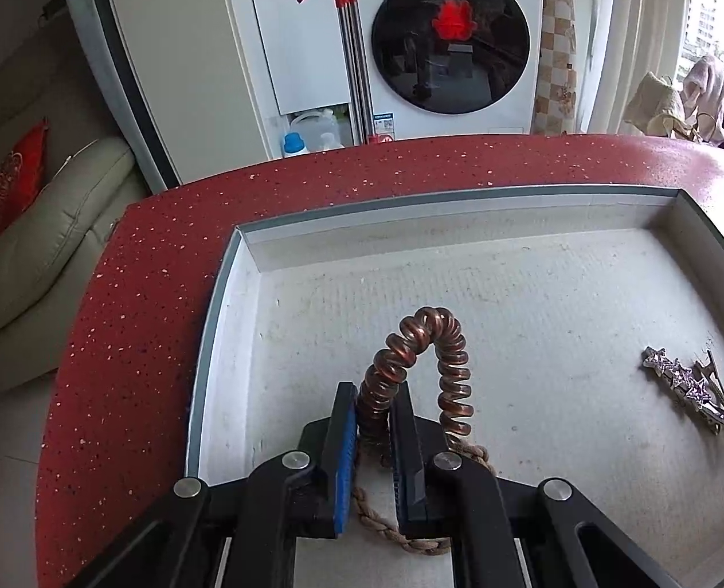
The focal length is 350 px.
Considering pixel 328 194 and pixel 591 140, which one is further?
pixel 591 140

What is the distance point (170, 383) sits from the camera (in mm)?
165

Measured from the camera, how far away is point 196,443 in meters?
0.108

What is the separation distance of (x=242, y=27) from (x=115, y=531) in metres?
0.899

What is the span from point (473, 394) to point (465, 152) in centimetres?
20.8

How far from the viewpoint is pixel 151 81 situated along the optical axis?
59.3cm

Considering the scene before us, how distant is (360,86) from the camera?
32.01 inches

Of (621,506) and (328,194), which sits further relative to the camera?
(328,194)

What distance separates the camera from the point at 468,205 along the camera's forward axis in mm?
175

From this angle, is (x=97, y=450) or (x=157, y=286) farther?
(x=157, y=286)

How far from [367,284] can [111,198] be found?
787mm

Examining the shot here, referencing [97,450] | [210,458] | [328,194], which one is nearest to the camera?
[210,458]

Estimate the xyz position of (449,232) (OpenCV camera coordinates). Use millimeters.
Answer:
(47, -33, 187)

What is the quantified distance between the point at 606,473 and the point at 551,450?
29 millimetres

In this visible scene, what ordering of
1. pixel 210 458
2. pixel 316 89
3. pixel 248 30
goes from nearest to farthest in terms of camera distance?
pixel 210 458
pixel 248 30
pixel 316 89

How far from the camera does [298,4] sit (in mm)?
740

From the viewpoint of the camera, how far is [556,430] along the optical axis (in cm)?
12.1

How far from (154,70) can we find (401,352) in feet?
2.795

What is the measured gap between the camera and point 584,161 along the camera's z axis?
24.7 cm

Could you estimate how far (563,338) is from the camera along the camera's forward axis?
5.78 inches

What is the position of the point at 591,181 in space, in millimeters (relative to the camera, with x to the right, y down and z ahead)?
(180, -90, 227)

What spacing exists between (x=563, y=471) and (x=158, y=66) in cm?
91.3

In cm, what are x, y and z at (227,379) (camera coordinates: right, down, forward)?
(-5.8, 3.7, 14.2)
